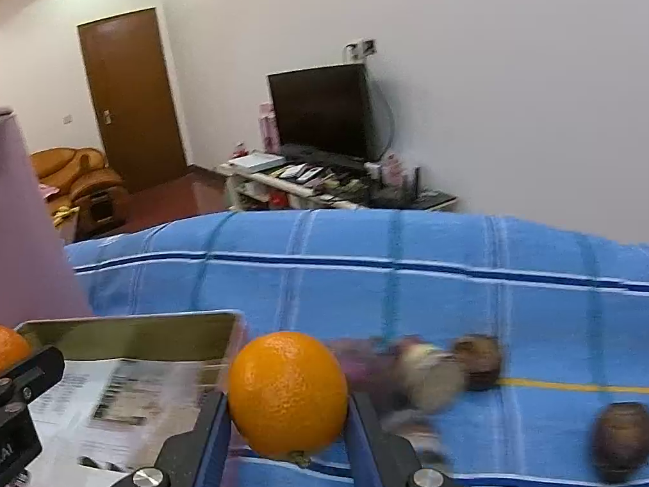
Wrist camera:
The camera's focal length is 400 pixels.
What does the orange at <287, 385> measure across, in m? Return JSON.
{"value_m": 0.04}

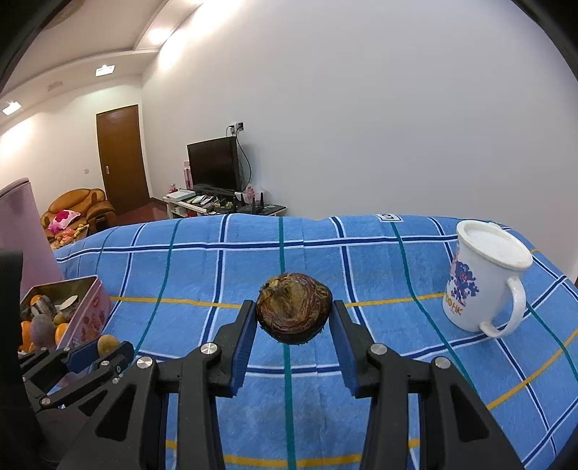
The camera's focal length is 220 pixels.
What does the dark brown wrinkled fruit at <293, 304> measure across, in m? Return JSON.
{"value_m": 0.04}

